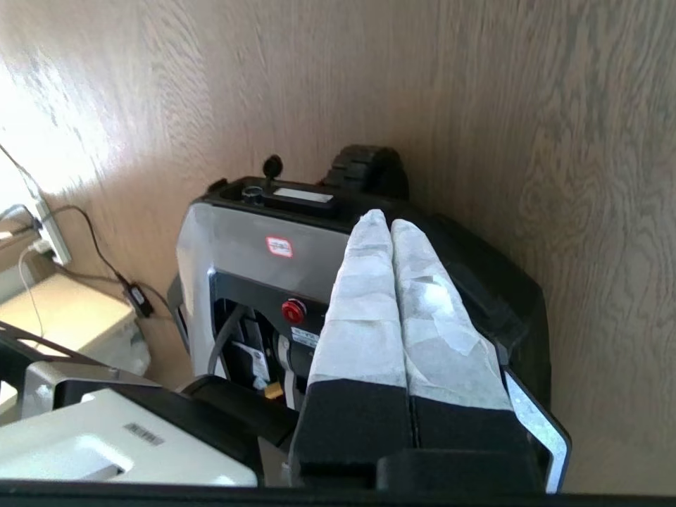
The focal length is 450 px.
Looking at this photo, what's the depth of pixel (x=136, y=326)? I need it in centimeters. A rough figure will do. 137 cm
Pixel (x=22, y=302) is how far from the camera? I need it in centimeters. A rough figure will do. 138 cm
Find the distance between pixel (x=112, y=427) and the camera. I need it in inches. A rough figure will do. 14 in
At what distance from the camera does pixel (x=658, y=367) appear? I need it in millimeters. 581 mm
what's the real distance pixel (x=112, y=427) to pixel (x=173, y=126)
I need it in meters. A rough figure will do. 0.62 m
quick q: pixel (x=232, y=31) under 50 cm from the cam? no
